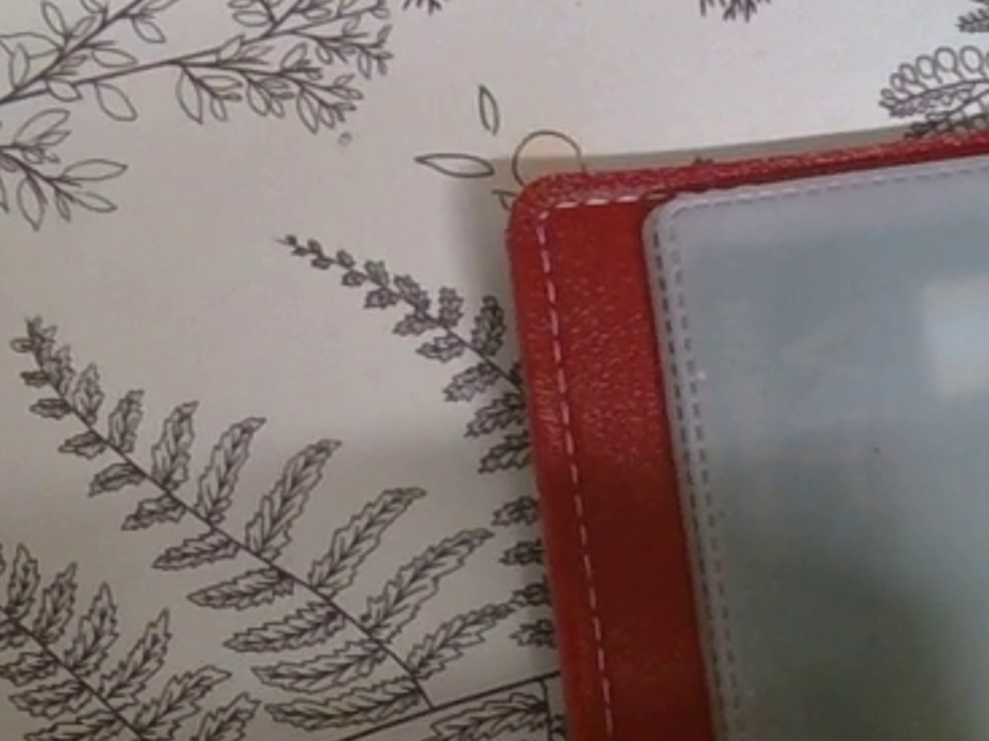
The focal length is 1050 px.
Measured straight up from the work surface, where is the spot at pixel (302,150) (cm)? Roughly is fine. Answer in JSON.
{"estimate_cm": 0}
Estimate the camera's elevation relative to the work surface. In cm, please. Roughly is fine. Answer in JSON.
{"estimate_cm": 11}
